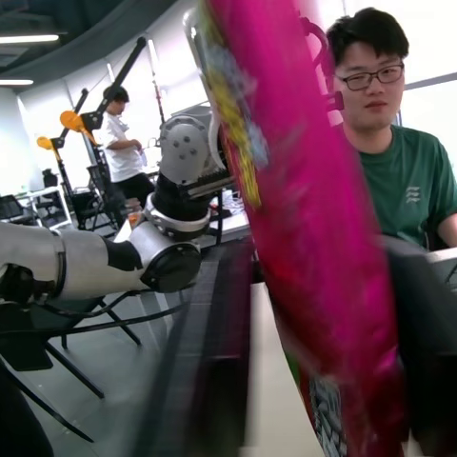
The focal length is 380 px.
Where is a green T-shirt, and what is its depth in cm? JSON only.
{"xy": [416, 192], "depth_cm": 91.0}
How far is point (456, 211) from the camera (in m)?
0.929
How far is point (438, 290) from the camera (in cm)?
6.3
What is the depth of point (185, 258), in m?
0.391
